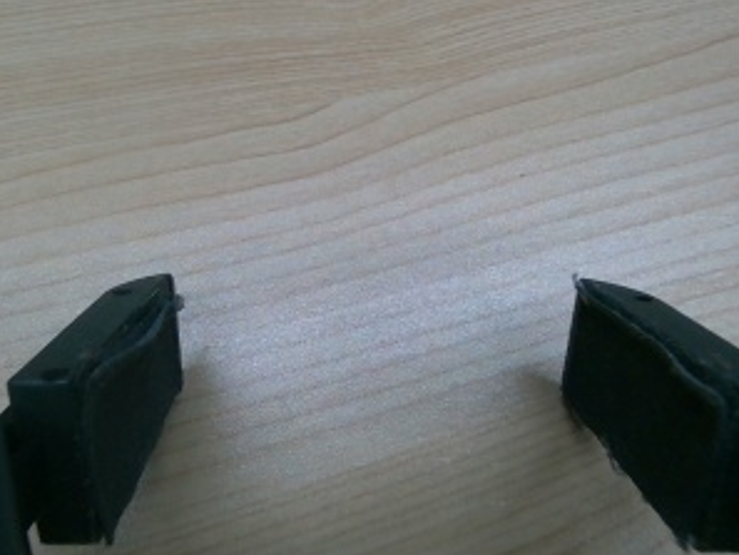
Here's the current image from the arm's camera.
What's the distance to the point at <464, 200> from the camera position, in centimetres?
13.5 cm

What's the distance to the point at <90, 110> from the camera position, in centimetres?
13.6 cm

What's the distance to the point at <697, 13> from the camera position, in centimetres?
17.5 cm

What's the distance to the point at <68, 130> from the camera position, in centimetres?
13.3 cm

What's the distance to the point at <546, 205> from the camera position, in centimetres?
13.7 cm

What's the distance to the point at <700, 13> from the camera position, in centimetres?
17.5 cm

